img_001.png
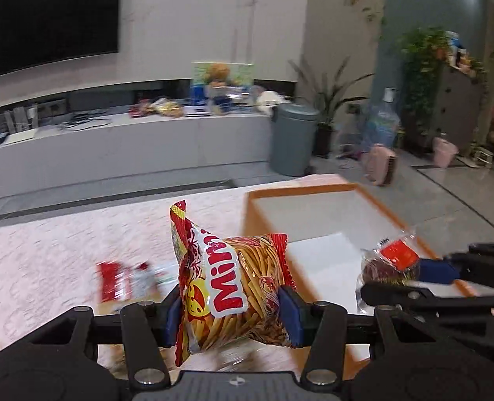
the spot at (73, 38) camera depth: 116 centimetres
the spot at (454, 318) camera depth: 10 centimetres
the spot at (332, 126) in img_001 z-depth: 197 centimetres
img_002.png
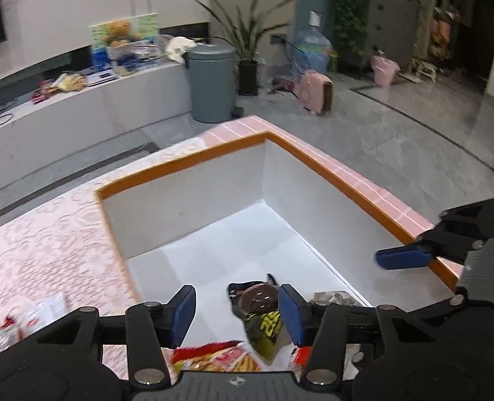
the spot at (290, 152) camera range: 32 centimetres
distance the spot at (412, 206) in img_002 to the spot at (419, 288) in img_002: 98 centimetres
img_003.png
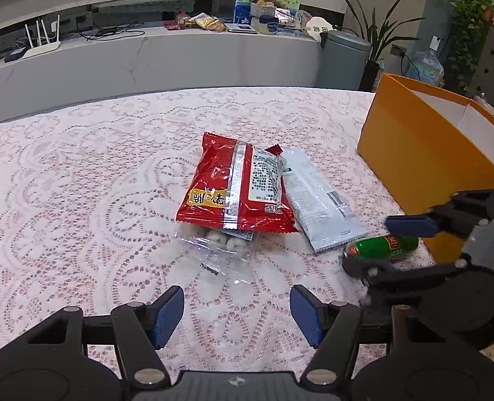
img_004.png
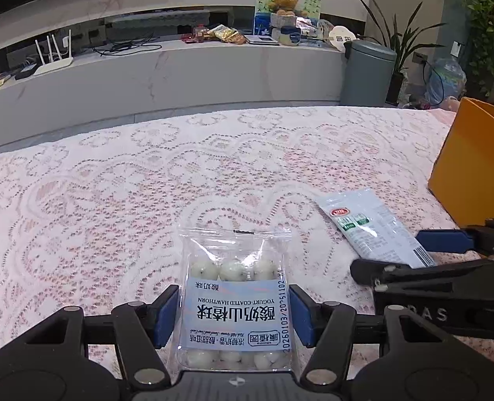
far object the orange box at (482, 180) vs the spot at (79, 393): The orange box at (482, 180)
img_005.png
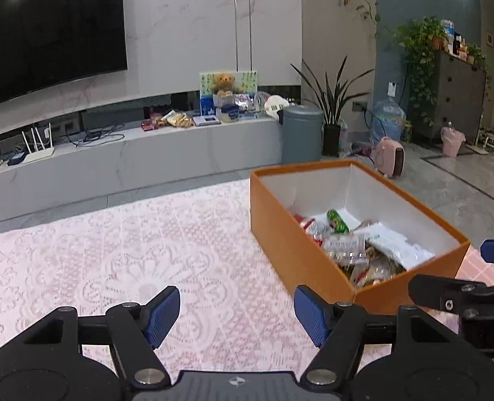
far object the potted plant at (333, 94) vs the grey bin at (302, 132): The potted plant
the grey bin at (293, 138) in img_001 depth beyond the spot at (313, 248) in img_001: 109 centimetres
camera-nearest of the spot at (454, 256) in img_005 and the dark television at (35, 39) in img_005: The spot at (454, 256) in img_005
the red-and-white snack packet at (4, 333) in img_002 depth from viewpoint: 19 centimetres
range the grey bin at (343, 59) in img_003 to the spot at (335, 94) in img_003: 102 centimetres
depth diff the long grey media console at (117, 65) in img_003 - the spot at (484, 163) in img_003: 101 centimetres
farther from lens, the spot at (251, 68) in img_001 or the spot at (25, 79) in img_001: The spot at (251, 68) in img_001
